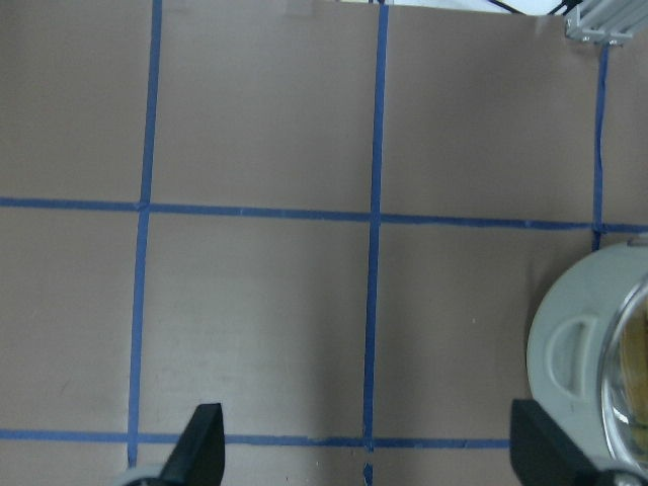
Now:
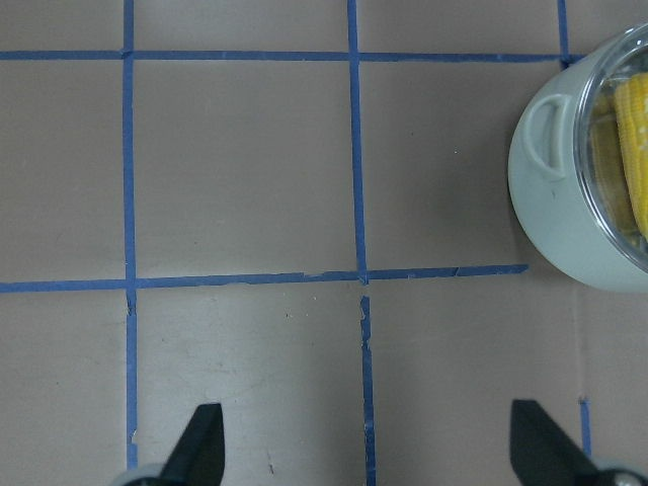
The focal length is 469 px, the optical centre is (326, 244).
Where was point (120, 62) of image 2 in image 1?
[136, 214]
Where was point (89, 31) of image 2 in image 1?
[108, 179]
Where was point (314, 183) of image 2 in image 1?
[325, 346]
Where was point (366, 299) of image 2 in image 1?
[369, 467]
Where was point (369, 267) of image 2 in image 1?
[374, 435]
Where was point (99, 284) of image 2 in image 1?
[104, 438]
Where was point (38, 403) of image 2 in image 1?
out of view
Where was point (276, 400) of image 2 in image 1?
out of view
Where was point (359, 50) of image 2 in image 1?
[381, 212]
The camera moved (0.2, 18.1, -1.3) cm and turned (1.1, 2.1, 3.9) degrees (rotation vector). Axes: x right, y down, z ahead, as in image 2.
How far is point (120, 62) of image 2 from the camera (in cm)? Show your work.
In image 1: (136, 214)
Lens distortion: small
With the camera's turn undone = (136, 214) rotated by (-1.1, -2.1, -3.9) degrees = (115, 236)
Disparity in y = 236 − 62 = 174 px
Pixels from centre = 236 − 244 = -8 px
Depth = (focal length × move down − pixels from centre × move ahead) ÷ disparity = (469 × 18.1 − (-8) × (-1.3)) ÷ 174 = (8488.9 − 10.4) ÷ 174 = 8478.5 ÷ 174 = 48.7 cm
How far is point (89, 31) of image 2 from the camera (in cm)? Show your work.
In image 1: (108, 179)
Lens distortion: small
With the camera's turn undone = (108, 179) rotated by (-1.1, -2.1, -3.9) degrees = (84, 203)
Disparity in y = 203 − 31 = 172 px
Pixels from centre = 203 − 244 = -41 px
Depth = (focal length × move down − pixels from centre × move ahead) ÷ disparity = (469 × 18.1 − (-41) × (-1.3)) ÷ 172 = (8488.9 − 53.3) ÷ 172 = 8435.6 ÷ 172 = 49.0 cm
